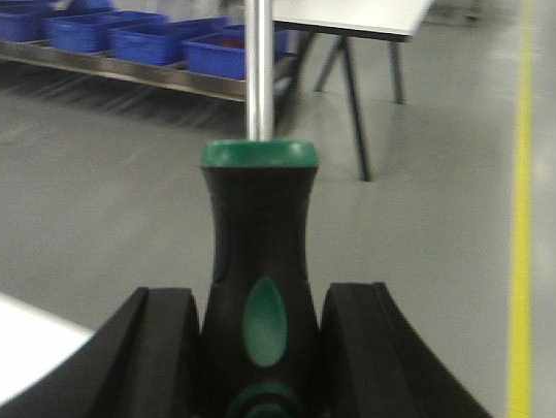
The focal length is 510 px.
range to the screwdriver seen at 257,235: 0.10 m
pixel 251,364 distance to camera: 0.10 m
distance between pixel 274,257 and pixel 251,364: 0.02 m
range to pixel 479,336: 1.63 m
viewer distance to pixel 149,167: 2.42 m
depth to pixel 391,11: 2.18 m
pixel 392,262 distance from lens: 1.89 m
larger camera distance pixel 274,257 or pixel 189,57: Pixel 189,57
